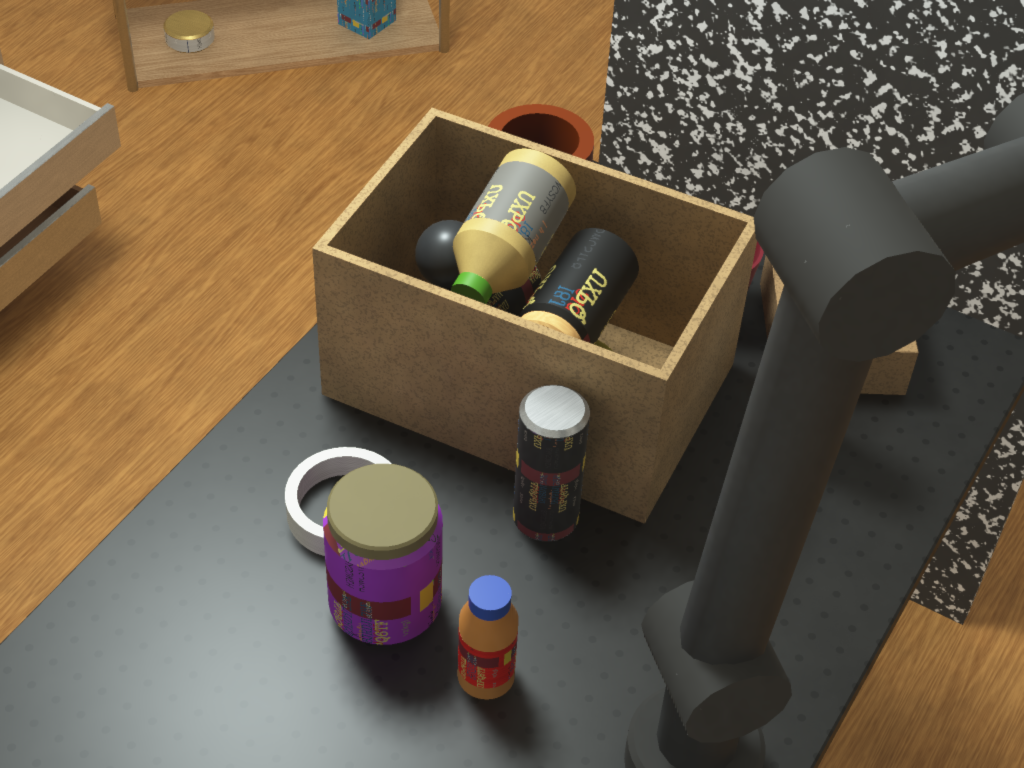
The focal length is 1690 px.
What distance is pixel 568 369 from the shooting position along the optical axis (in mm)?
1283

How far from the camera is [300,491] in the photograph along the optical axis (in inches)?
53.59

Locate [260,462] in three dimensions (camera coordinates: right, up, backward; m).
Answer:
(-0.207, -0.065, -1.395)

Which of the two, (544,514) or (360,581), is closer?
(360,581)

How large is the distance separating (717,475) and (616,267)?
0.634 feet

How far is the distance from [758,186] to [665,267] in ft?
1.63

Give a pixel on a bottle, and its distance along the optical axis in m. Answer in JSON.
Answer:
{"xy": [511, 224], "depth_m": 1.332}

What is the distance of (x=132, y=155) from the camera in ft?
9.01

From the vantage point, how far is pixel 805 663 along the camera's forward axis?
1282 mm

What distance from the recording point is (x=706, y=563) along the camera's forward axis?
1.03m

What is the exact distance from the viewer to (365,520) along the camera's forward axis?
47.52 inches

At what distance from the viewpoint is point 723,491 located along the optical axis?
99.8 centimetres

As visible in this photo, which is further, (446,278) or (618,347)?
(618,347)

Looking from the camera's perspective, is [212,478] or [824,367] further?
[212,478]

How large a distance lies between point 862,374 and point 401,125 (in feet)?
6.59

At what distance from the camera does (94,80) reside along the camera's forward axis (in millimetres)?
2875

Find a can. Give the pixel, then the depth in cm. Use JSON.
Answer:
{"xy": [550, 462], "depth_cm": 127.4}

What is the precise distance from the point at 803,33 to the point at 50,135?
112.0 cm

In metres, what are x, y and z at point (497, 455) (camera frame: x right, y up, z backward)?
(-0.012, -0.059, -1.395)
